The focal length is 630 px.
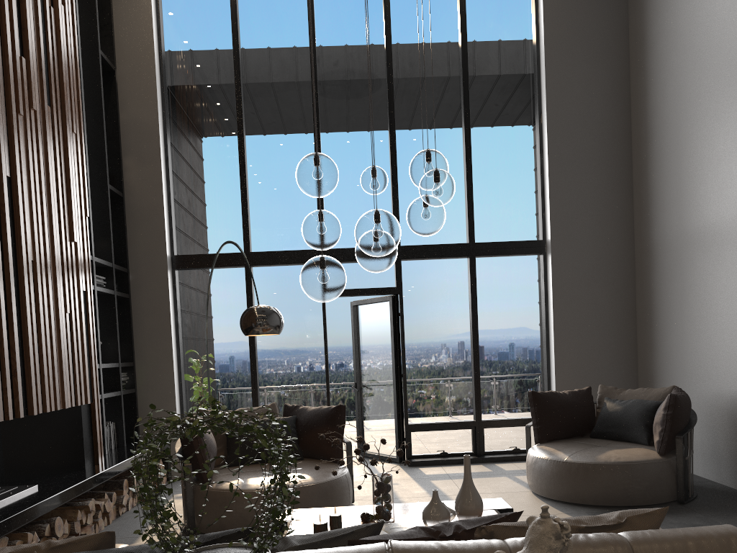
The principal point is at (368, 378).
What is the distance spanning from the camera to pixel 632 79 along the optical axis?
6989 mm

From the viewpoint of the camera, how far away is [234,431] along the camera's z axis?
1.44m

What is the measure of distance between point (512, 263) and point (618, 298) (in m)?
1.25

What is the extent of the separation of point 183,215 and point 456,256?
3.16m

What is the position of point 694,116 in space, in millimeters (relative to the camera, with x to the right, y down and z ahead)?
(3005, -2424, 5812)

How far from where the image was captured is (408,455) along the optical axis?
731cm

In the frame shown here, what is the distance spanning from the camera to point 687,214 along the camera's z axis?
19.7ft

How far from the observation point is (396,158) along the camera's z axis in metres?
7.15

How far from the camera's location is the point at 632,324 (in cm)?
716

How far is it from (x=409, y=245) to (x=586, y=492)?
3.57 metres

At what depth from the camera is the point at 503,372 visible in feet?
24.3

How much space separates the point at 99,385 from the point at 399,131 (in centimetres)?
431

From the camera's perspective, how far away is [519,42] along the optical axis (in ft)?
23.8

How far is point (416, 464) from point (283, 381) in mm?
1810

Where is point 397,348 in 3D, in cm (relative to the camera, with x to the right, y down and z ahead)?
(34, -36, 734)

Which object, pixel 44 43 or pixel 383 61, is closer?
pixel 44 43

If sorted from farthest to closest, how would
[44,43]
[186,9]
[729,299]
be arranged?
[186,9]
[729,299]
[44,43]

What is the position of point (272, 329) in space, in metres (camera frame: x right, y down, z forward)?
(-0.69, -0.36, 4.51)

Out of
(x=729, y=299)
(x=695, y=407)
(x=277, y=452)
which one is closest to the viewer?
(x=277, y=452)

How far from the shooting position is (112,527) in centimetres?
515

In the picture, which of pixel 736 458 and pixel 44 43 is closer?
pixel 44 43

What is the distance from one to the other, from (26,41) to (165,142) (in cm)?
256

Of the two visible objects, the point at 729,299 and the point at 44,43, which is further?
the point at 729,299
